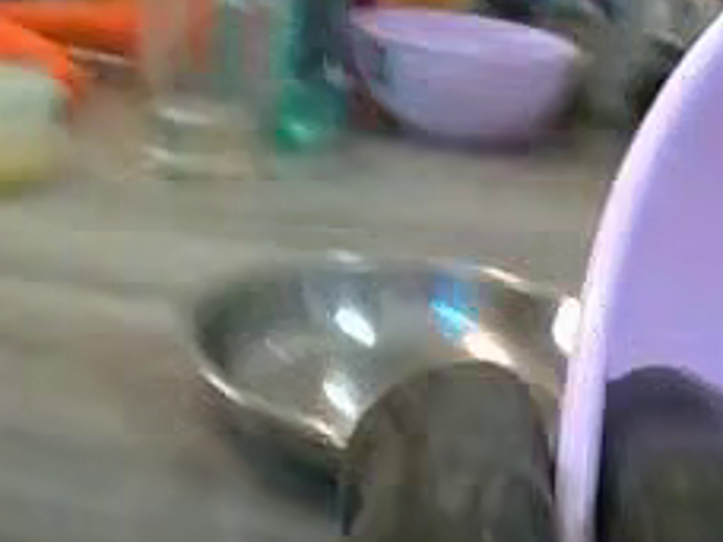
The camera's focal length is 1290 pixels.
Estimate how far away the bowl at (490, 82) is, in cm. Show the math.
True span ≈ 13.3 cm
Edges: (356, 65), (573, 93)
Span in the image = √((573 - 356)² + (93 - 65)²) = 219 px
Depth = focal length · true span / span in the image = 1290 · 13.3 / 219 = 78.3 cm
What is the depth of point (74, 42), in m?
0.864
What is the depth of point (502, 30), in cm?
83.1
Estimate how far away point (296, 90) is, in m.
0.704
